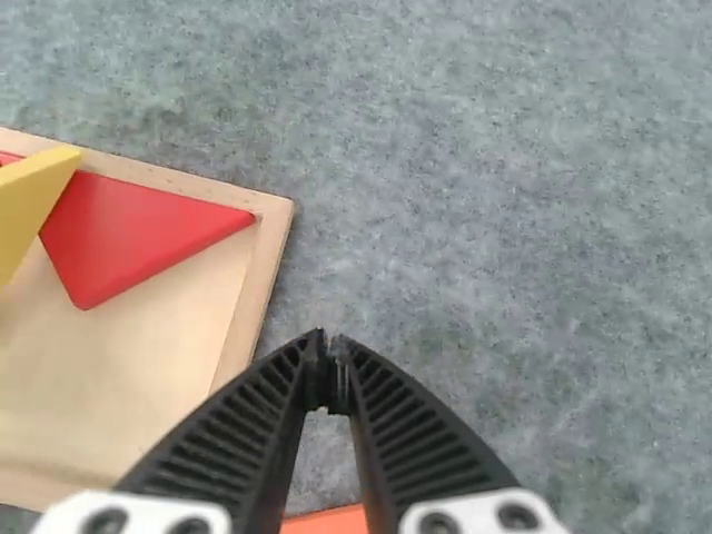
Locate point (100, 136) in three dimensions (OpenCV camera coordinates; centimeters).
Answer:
(-10.7, -5.3, 20.2)

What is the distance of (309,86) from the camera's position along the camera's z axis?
0.220m

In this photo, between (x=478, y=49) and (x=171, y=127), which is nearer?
(x=171, y=127)

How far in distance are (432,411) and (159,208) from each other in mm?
135

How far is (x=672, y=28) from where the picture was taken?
0.836ft

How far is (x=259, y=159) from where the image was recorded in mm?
207

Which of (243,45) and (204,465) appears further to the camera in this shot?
(243,45)

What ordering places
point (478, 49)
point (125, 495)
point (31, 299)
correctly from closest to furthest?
point (125, 495)
point (31, 299)
point (478, 49)

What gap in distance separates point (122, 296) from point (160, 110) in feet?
0.261

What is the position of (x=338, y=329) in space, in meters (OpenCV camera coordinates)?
(-0.011, 0.024, 0.189)

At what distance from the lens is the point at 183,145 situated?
0.205 m

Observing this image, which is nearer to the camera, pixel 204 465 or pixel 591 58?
pixel 204 465

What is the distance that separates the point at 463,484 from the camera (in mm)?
82

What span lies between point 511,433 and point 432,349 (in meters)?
0.041

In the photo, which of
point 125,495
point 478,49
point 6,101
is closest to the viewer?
point 125,495

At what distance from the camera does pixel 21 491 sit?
0.157 m

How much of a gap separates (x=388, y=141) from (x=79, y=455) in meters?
0.165

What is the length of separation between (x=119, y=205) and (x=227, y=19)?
3.97 inches

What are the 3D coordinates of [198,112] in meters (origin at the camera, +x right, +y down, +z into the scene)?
(-0.070, -0.065, 0.210)

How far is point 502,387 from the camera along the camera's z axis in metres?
0.190

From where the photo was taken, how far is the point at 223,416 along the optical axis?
0.315ft

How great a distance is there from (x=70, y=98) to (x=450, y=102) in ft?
0.525

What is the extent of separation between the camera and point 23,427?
0.548 ft
